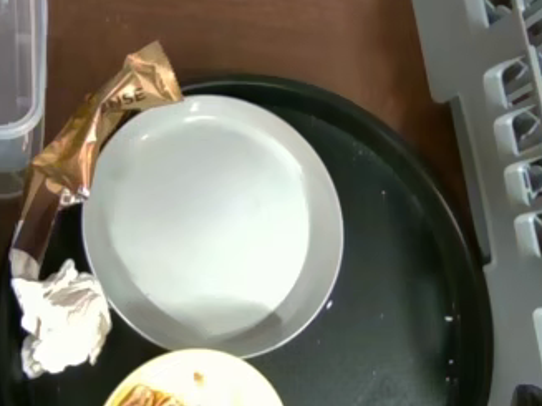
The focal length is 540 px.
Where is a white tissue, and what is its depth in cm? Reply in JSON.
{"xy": [60, 300], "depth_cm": 31.8}
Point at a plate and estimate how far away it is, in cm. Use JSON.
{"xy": [211, 226], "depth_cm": 39.0}
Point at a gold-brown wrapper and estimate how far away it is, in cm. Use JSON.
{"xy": [141, 88], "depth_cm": 34.6}
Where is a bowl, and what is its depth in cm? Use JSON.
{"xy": [193, 373], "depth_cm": 33.3}
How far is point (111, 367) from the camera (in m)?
0.350
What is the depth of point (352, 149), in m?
0.444
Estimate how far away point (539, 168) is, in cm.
40.4
